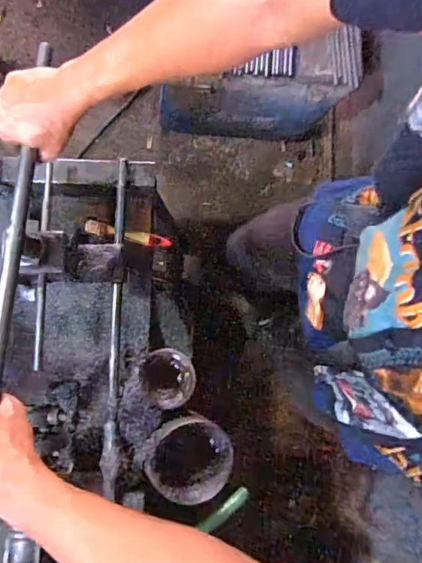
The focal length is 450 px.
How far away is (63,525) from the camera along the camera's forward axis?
1.175 ft

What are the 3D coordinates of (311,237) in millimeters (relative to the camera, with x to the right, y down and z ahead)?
(139, -69, 698)

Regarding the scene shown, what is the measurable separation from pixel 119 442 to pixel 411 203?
49.2cm

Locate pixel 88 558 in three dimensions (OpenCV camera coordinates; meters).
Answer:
(-0.095, 0.203, 0.342)

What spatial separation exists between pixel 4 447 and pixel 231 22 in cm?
40.5

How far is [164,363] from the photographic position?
0.721 m

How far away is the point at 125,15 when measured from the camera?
1514 mm

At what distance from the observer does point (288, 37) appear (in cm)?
33.1

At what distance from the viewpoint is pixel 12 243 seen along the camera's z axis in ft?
1.496

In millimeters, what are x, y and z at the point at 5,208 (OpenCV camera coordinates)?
(-348, -123, 695)

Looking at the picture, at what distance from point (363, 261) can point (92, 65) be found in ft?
1.025

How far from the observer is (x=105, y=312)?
110.3 centimetres

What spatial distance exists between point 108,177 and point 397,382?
47.7 cm

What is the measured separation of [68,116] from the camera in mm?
444

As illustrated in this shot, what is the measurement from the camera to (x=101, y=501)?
1.214ft

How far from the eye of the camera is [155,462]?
66.8cm
